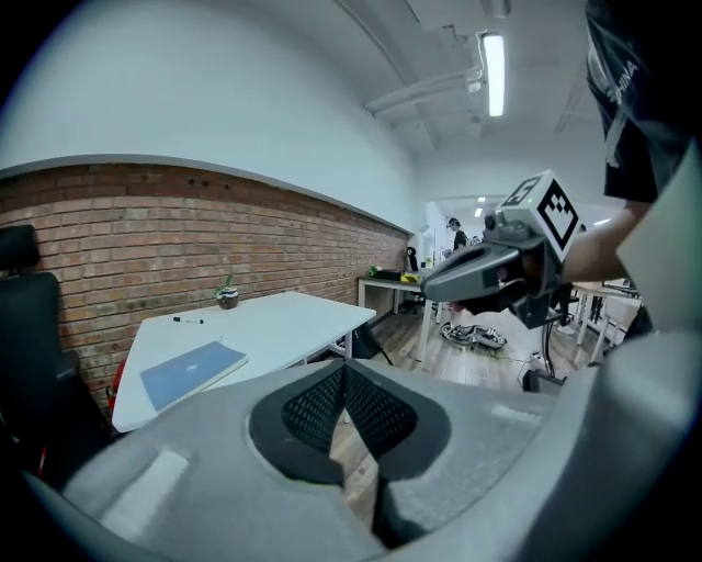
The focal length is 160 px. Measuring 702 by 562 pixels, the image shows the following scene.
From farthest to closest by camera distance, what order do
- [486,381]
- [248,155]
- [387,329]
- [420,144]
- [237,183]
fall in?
1. [420,144]
2. [387,329]
3. [486,381]
4. [237,183]
5. [248,155]

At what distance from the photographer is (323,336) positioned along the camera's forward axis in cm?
46.4

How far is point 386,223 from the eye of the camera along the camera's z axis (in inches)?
86.15

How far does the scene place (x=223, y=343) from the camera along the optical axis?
37.7 cm

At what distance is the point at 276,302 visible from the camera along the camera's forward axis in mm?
790

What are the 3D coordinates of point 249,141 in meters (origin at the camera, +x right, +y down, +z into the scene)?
(-0.529, -0.748, 0.672)

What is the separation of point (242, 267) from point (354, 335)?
3.730 ft

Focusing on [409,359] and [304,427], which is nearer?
[304,427]

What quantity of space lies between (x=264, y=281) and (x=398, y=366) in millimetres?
1340

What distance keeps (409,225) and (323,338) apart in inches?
108.96

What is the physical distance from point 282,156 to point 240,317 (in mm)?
942

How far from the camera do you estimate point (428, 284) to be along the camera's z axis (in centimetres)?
16.4

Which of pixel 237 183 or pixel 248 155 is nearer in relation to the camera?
pixel 248 155

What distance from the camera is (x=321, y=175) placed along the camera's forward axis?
1113 millimetres

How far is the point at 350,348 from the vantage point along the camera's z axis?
757 mm

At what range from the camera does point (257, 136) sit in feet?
2.29

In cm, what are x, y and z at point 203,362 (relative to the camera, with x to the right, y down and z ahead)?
(-31.6, 18.8, 27.5)
